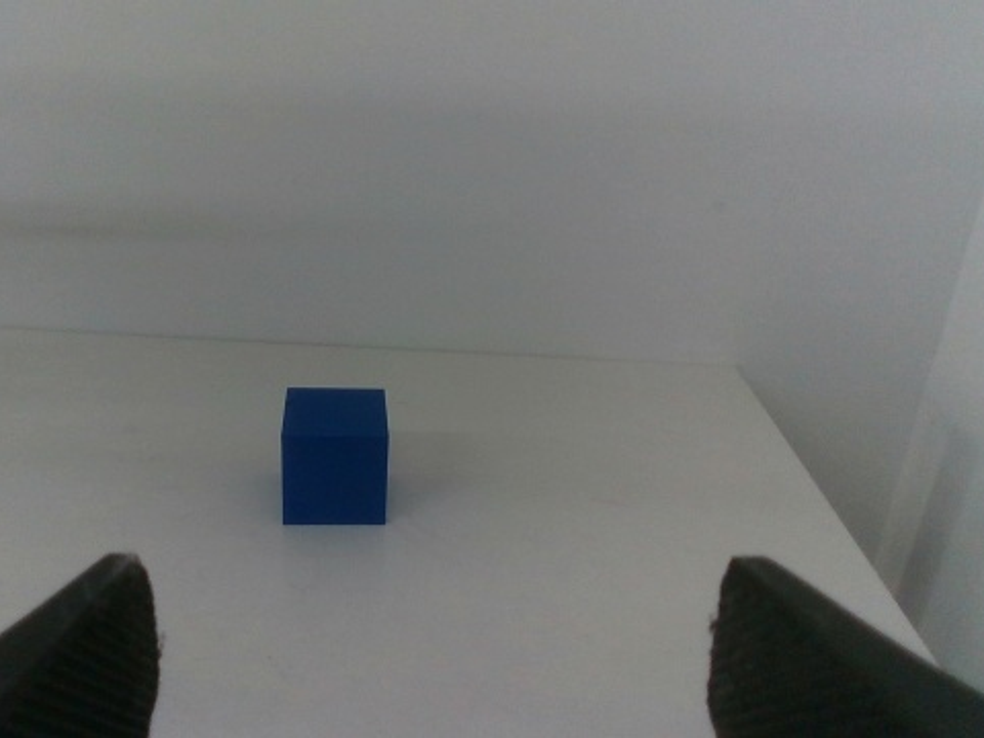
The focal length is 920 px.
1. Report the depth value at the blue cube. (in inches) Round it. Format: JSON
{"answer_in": 17}
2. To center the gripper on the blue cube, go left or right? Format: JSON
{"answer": "left"}
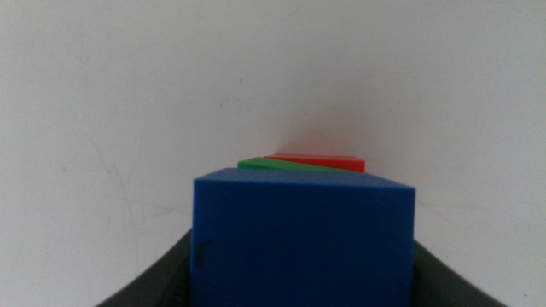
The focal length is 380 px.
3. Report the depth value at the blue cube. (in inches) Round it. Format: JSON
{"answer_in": 4}
